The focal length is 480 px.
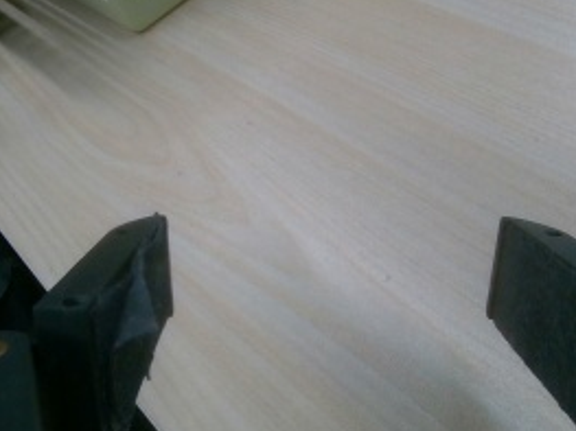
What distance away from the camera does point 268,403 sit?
0.129 metres

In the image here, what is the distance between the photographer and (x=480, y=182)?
6.05 inches

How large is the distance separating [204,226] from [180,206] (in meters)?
0.014

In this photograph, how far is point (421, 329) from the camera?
132 mm

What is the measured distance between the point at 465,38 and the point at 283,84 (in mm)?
75

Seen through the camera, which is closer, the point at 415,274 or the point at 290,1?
the point at 415,274

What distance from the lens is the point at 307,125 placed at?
180 mm

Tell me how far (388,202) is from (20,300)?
243mm

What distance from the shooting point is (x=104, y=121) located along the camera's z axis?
20.4cm

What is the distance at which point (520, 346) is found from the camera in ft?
0.303

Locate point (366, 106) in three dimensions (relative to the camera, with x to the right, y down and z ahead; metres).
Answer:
(0.030, -0.041, 0.180)

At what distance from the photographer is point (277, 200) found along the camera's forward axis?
165 mm

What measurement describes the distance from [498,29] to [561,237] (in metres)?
0.133

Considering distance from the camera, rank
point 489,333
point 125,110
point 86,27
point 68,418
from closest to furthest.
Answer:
point 68,418 < point 489,333 < point 125,110 < point 86,27

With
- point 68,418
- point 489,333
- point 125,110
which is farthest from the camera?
point 125,110

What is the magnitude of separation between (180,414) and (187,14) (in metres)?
0.185

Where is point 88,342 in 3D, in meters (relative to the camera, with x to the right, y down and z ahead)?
(-0.026, 0.017, 0.062)

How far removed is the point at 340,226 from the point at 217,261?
0.137 feet

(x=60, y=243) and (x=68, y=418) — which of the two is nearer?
(x=68, y=418)

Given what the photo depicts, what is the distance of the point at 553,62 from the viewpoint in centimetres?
17.5

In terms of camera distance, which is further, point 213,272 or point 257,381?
point 213,272

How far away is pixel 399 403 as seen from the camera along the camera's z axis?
123mm

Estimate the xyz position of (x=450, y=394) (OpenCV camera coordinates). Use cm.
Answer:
(4.1, 4.6, 12.1)
